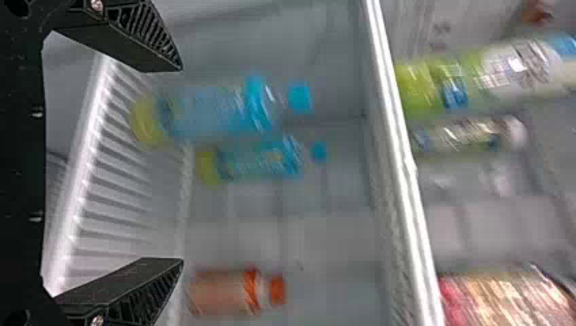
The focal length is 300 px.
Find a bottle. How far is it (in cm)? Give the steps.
Position in the image: (197, 114)
Opposite edges: (130, 124), (311, 95)
Span in the image = sqrt((311 - 130)^2 + (124 - 95)^2) = 183 px
Actual span: about 20.7 cm
Depth = focal length * actual span / span in the image = 300 * 20.7 / 183 = 33.9 cm
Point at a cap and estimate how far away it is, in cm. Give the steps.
Position in the image: (299, 91)
Opposite edges: (300, 83), (300, 113)
Span in the image = 113 - 83 = 30 px
Actual span: about 3.2 cm
Depth = focal length * actual span / span in the image = 300 * 3.2 / 30 = 32.0 cm
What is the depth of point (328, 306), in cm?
50.8
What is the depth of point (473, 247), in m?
0.473
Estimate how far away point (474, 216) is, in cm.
48.8
